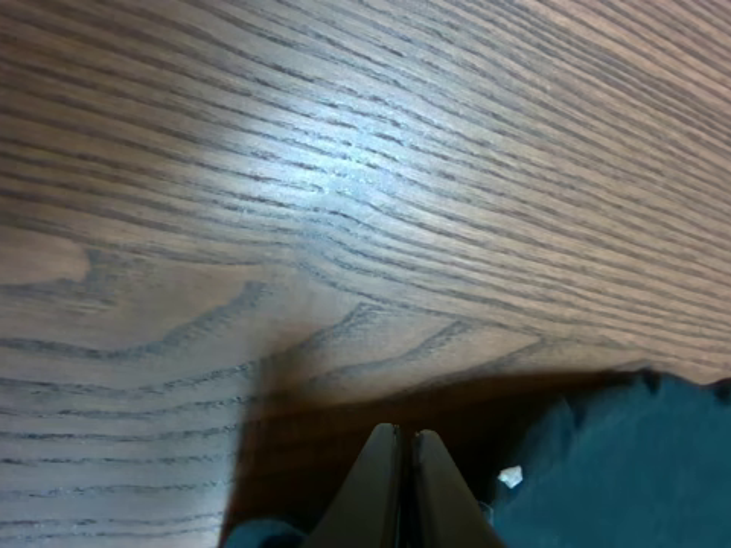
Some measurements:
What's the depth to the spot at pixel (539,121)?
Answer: 0.141 metres
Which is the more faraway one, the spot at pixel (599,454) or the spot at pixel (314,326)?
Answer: the spot at pixel (599,454)
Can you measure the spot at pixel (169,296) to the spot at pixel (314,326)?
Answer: 0.037 metres
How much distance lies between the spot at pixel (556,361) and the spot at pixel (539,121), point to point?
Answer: 0.080 metres
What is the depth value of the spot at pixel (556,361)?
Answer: 0.164 metres
